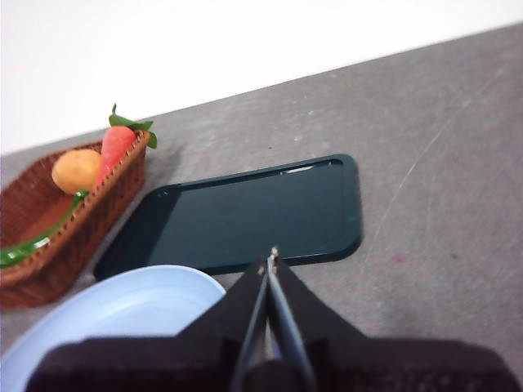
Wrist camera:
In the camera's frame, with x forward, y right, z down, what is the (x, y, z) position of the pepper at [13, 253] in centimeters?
(39.7, -27.4, 6.3)
